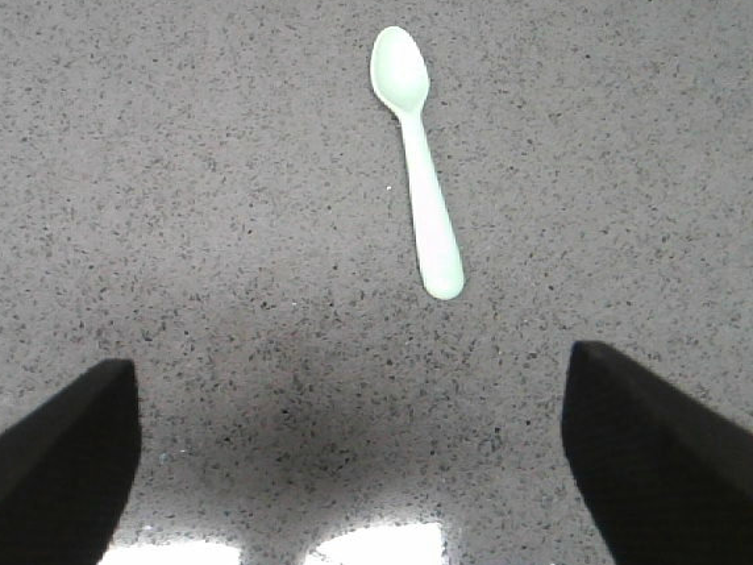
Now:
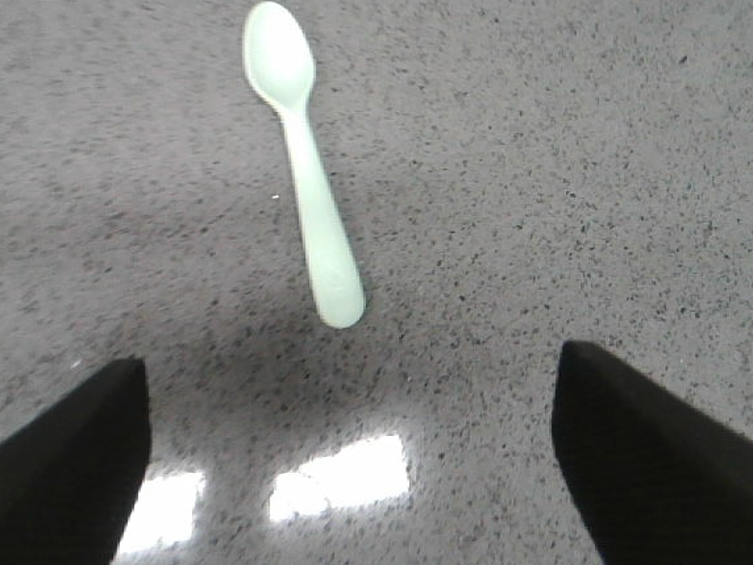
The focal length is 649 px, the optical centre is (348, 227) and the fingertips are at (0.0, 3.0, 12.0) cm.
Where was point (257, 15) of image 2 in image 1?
[383, 36]
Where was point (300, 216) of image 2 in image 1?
[412, 203]
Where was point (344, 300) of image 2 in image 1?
[447, 277]
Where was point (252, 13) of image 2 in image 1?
[378, 35]
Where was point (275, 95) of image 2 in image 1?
[396, 101]
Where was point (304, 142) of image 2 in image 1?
[418, 142]
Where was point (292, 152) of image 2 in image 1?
[407, 149]
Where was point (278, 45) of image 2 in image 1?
[400, 60]
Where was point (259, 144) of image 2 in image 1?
[378, 142]
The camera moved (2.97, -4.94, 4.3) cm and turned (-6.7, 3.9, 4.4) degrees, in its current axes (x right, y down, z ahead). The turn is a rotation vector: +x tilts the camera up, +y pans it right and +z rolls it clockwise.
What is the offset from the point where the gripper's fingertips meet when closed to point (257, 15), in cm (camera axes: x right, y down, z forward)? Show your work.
Match in image 1: (383, 36)
Lens distortion: small
Corrected for the turn = (383, 36) rotated by (6.7, -3.9, -4.4) degrees = (321, -50)
Parallax in y = -50 - 15 = -65 px
Pixels from centre = -50 - 227 = -277 px
Depth = (focal length × move down - pixels from centre × move ahead) / parallax = (649 × (-4.94) - (-277) × 4.3) / (-65) = (-3206.06 - (-1191.1)) / (-65) = -2014.96 / (-65) = 31.0 cm
Right of the camera = (x - centre x) × depth / focal length = (257 - 348) × 31.0 / 649 = -4.3 cm
Down from the camera = (y - centre y) × depth / focal length = (15 - 227) × 31.0 / 649 = -10.1 cm
From the fingertips = (right, down, depth) - fingertips = (-4.3, -10.1, 31.0) - (0.0, 3.0, 12.0) = (-4.3, -13.1, 19.0) cm
Between the fingers? no
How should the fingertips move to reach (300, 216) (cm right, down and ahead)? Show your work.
Match in image 1: (412, 203)
Lens distortion: small
Corrected for the turn = (412, 203) rotated by (6.7, -3.9, -4.4) degrees = (363, 123)
Parallax in y = 123 - 216 = -93 px
Pixels from centre = 123 - 227 = -104 px
Depth = (focal length × move down - pixels from centre × move ahead) / parallax = (649 × (-4.94) - (-104) × 4.3) / (-93) = (-3206.06 - (-447.2)) / (-93) = -2758.86 / (-93) = 29.7 cm
Right of the camera = (x - centre x) × depth / focal length = (300 - 348) × 29.7 / 649 = -2.2 cm
Down from the camera = (y - centre y) × depth / focal length = (216 - 227) × 29.7 / 649 = -0.5 cm
From the fingertips = (right, down, depth) - fingertips = (-2.2, -0.5, 29.7) - (0.0, 3.0, 12.0) = (-2.2, -3.5, 17.7) cm
Between the fingers? no
